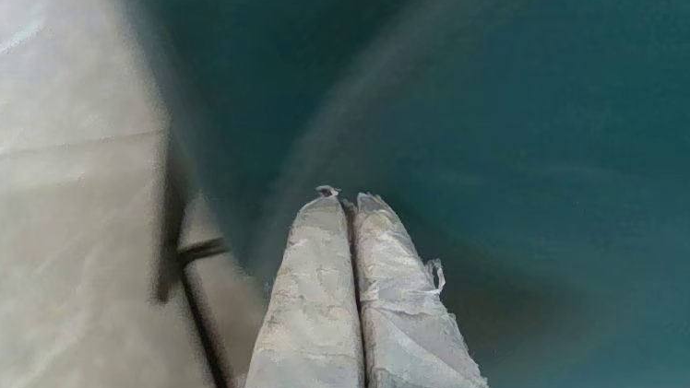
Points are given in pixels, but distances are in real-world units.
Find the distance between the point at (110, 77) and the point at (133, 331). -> approximately 19.6 in
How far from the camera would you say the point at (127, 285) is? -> approximately 32.2 in
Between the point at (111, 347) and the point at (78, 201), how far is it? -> approximately 9.9 in
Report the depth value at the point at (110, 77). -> approximately 41.4 in
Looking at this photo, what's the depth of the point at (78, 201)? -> approximately 34.8 in
